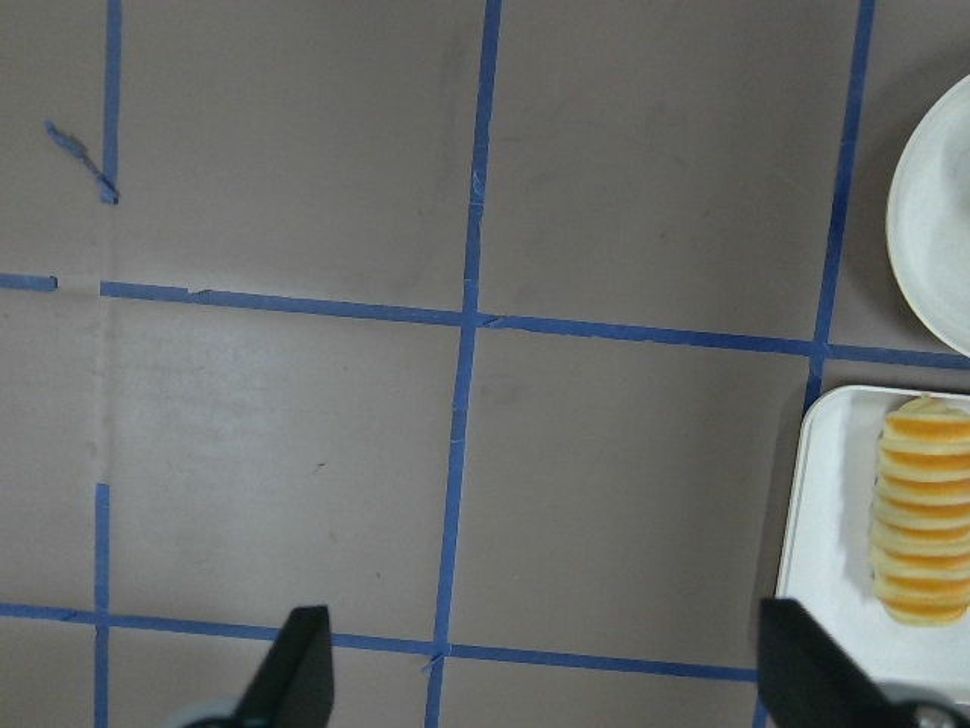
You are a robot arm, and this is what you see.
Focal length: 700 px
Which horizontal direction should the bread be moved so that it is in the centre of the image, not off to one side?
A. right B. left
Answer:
B. left
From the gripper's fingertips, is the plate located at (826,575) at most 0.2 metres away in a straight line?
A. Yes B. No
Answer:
B. No
